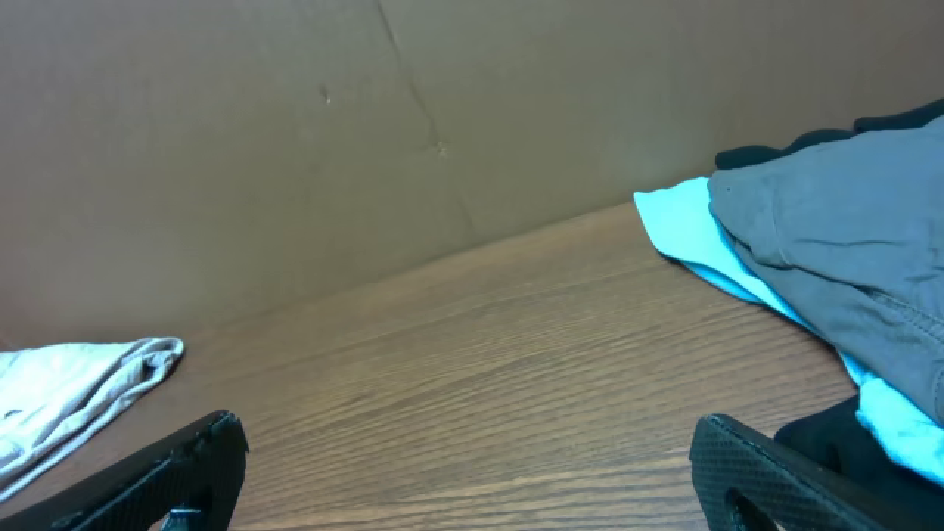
the grey cloth @ (828,213) left-right offset relative to the gripper ... 254 millimeters to the right
end effector approach distance the grey cloth @ (828,213) ... 251 millimeters
